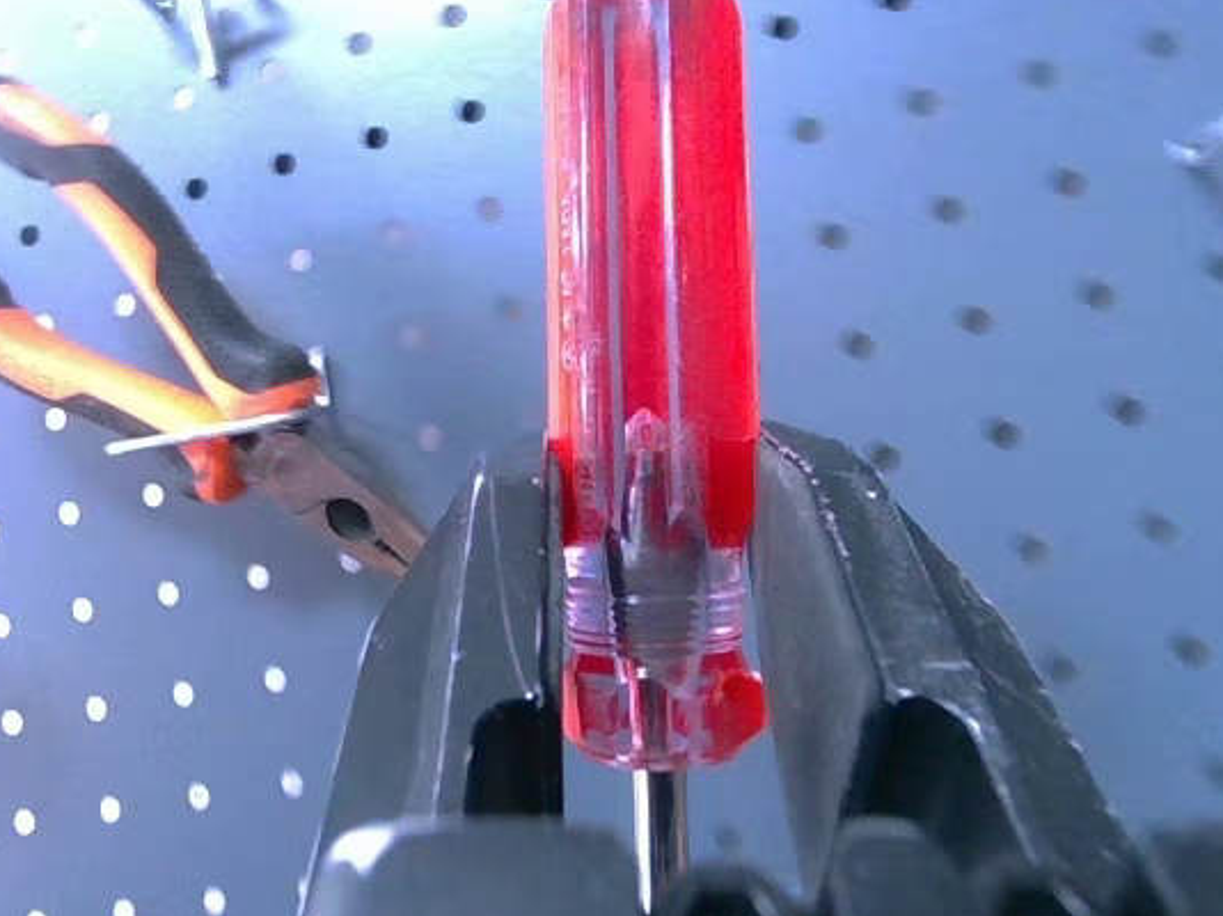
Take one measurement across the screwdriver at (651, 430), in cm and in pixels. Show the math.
True span ≈ 2.3 cm
Edge pixels: (548, 433), (758, 428)
Span in pixels = √((758 − 548)² + (433 − 428)²) = 210 px
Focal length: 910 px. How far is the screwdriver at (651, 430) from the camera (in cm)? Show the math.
Depth = focal length × true span / span in pixels = 910 × 2.3 / 210 = 10.0 cm
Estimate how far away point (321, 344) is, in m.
0.210
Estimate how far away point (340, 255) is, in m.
0.212
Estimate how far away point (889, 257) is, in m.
0.191
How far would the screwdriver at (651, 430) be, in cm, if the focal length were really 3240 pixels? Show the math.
Depth = focal length × true span / span in pixels = 3240 × 2.3 / 210 = 35.5 cm
